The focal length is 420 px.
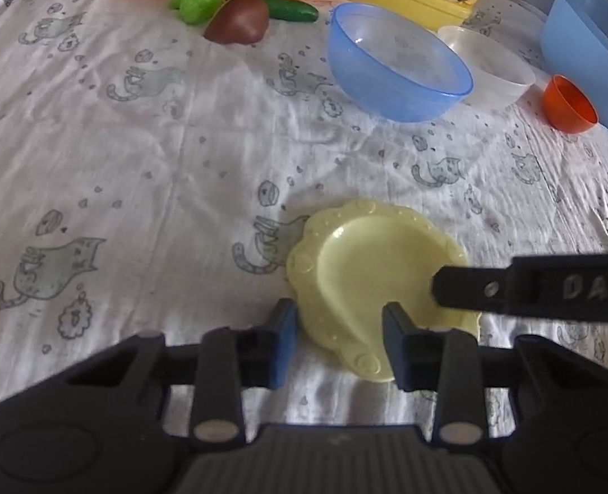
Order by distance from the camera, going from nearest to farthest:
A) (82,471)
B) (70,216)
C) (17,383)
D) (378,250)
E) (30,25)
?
(82,471), (17,383), (70,216), (378,250), (30,25)

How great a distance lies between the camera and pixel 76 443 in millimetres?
55

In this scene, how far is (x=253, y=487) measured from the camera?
5.2cm

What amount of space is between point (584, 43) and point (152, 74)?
426mm

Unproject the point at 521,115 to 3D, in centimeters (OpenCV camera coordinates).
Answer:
(20.0, -11.9, 33.2)

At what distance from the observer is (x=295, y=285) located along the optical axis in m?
0.18

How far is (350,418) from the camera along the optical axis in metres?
0.16

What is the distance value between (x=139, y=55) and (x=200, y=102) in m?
0.06

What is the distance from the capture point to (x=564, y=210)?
0.28m

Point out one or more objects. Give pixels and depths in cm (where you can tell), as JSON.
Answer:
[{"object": "clear bowl", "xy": [492, 69]}, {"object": "small orange cup", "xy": [568, 106], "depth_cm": 31.0}, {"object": "blue bowl", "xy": [398, 60]}, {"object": "pale yellow scalloped plate", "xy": [366, 276], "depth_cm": 19.0}]

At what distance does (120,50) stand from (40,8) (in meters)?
0.10

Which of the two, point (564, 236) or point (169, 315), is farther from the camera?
point (564, 236)

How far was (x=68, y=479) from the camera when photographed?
0.05 m

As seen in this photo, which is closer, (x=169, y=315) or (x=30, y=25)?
(x=169, y=315)

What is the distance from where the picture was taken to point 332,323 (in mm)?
169

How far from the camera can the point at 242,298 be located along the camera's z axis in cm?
17.0

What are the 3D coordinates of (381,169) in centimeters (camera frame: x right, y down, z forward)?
(4.4, -4.4, 23.3)

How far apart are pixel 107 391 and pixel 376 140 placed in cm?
21.4
